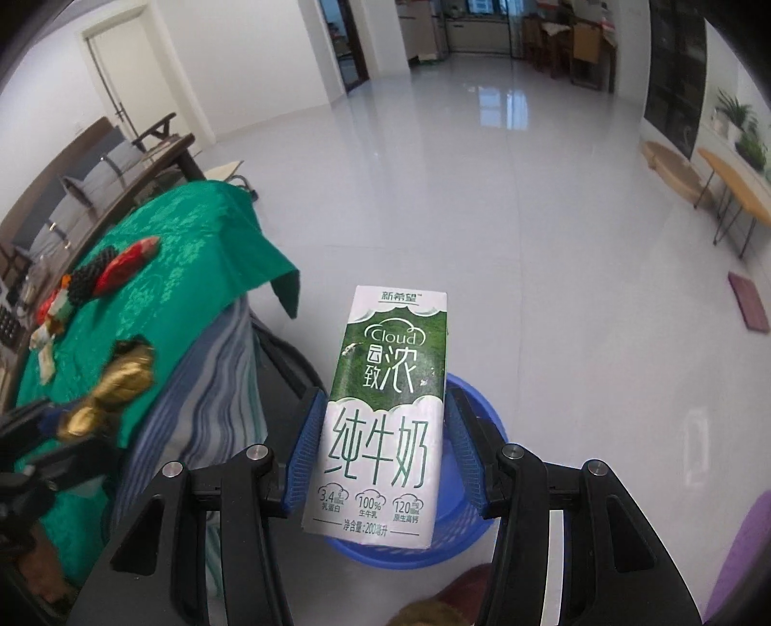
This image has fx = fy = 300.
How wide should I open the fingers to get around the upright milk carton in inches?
1.8 inches
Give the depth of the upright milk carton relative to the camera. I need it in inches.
4.4 inches
